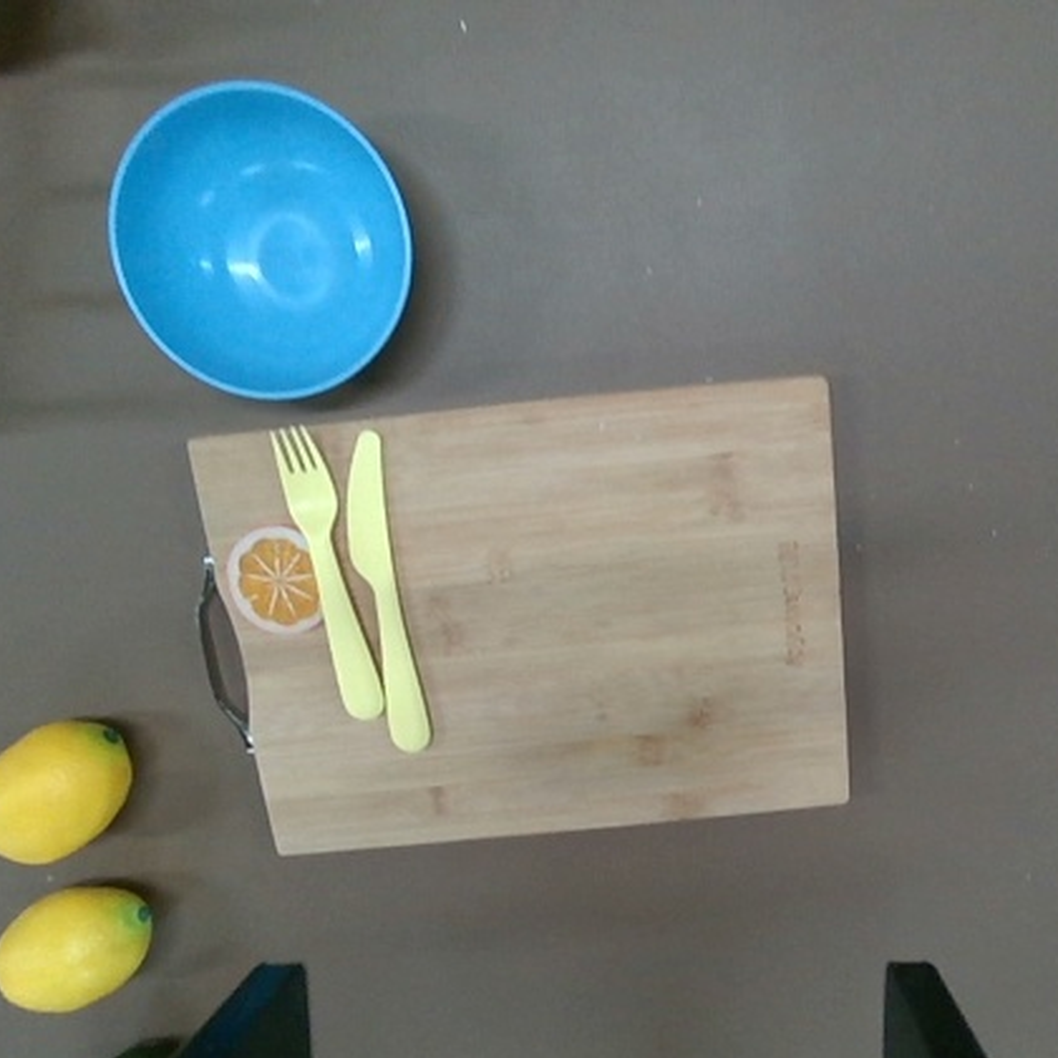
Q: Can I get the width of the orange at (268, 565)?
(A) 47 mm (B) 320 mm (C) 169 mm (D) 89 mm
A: A
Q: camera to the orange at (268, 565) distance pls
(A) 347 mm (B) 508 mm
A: B
